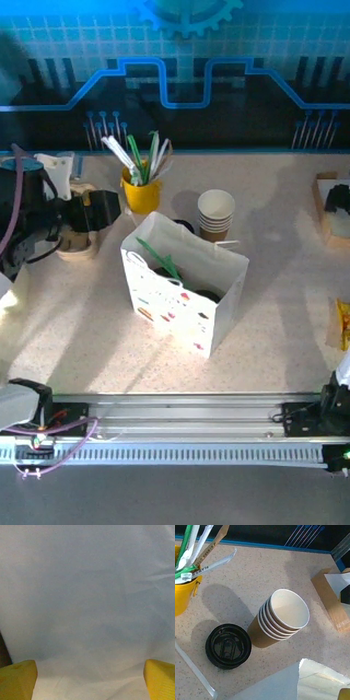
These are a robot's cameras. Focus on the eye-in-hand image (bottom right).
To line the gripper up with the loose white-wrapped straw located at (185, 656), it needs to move 0.139 metres to the left.
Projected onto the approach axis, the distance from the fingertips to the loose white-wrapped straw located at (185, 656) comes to 0.264 metres.
